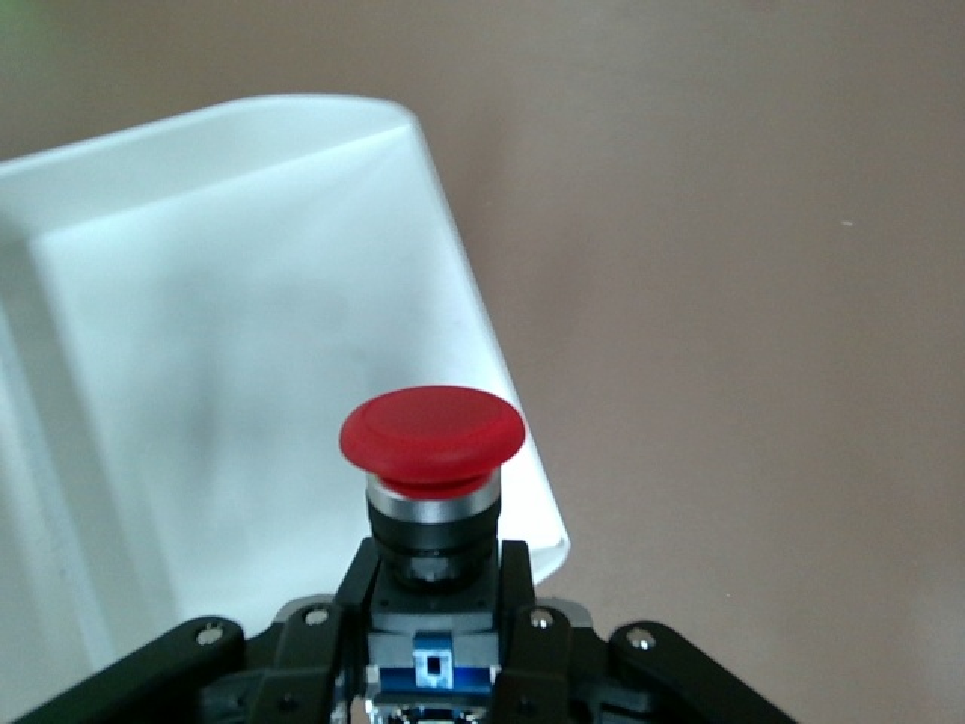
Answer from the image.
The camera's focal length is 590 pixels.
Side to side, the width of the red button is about 3.8 centimeters.
